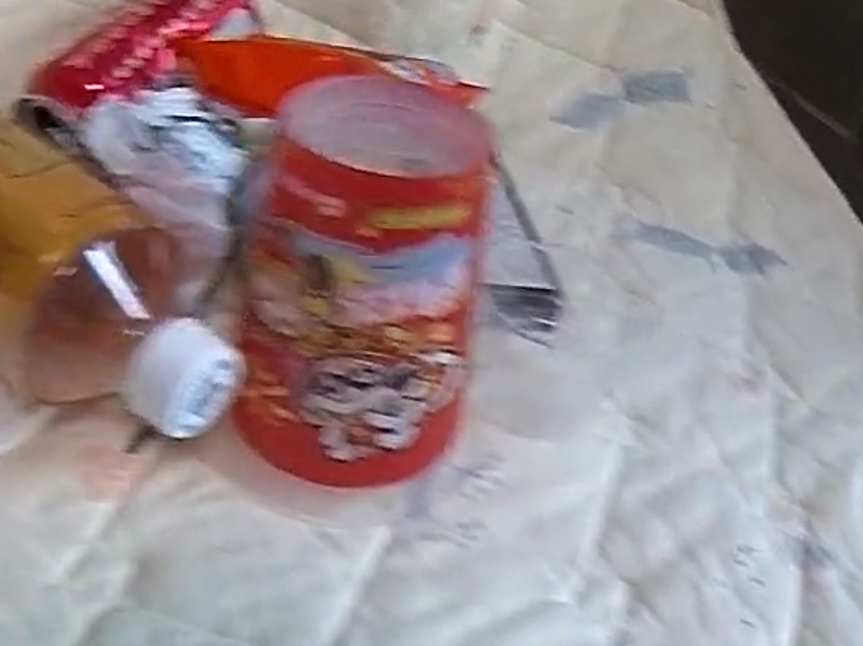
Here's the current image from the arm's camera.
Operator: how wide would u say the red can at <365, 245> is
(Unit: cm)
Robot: 6.3
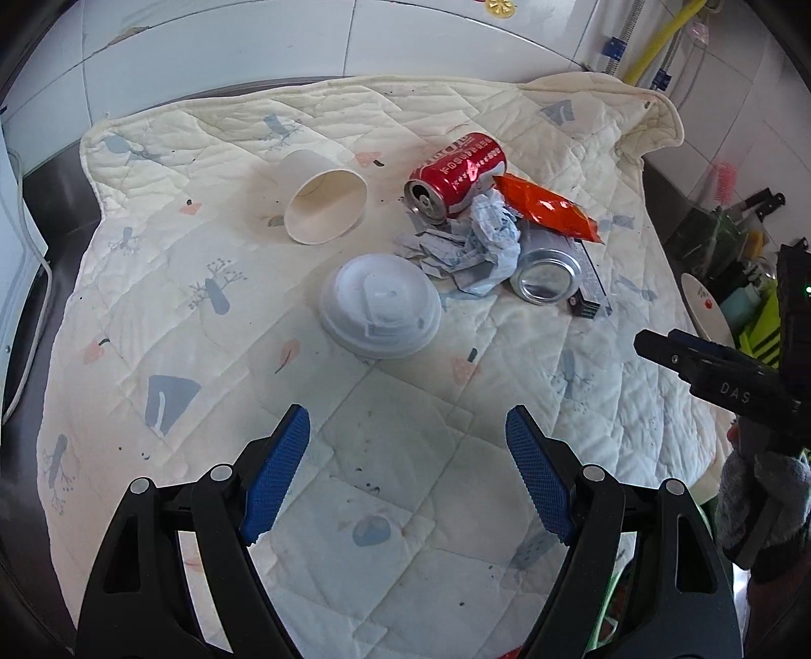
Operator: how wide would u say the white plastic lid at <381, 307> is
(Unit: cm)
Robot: 9.1
